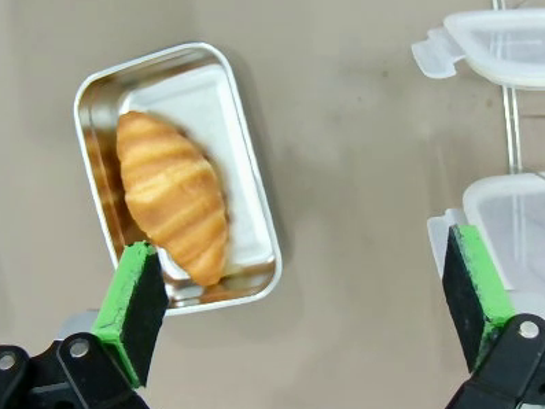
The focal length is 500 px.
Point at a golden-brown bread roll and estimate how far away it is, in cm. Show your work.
Position in the image: (175, 202)
Endpoints: (158, 118), (189, 273)
Span in the image = √((189 - 158)² + (273 - 118)²) = 158 px
True span ≈ 12.0 cm
Depth = focal length × true span / span in the image = 500 × 12.0 / 158 = 38.0 cm
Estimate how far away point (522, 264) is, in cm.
24.8
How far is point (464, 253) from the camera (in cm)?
11.4
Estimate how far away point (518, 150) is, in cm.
35.2
